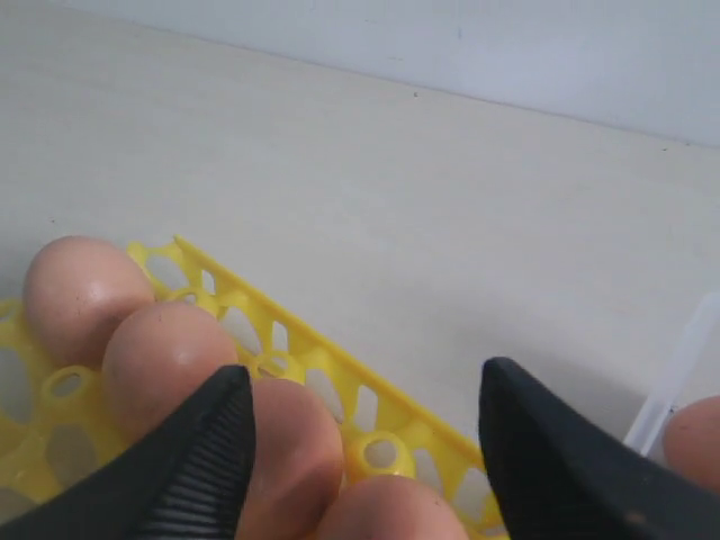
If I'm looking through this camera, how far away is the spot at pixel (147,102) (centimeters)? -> 41.9 cm.
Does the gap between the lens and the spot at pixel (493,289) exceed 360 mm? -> No.
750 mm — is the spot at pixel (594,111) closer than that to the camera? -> Yes.
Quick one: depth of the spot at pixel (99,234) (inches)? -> 12.5 in.
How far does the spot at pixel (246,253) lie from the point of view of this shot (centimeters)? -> 30.3 cm.
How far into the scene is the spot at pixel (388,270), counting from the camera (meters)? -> 0.291 m.
